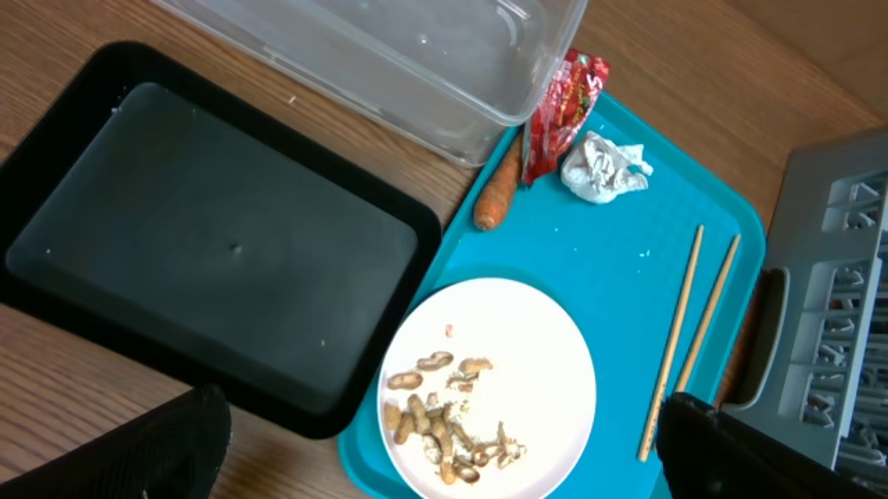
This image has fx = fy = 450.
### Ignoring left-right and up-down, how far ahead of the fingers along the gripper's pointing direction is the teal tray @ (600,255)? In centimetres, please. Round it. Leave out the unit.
31

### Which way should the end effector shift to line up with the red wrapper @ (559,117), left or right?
right

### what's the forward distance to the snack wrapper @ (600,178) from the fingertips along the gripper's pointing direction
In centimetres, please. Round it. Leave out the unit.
30

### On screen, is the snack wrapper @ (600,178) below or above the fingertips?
Above.

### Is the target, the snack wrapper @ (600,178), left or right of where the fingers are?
right

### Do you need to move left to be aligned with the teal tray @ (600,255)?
No.

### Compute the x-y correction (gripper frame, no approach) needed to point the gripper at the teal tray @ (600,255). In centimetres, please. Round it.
right: 15 and down: 12

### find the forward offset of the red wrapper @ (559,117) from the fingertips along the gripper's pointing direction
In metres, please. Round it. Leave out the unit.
0.35

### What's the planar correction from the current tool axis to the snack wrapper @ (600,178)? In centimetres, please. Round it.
right: 13 and down: 4

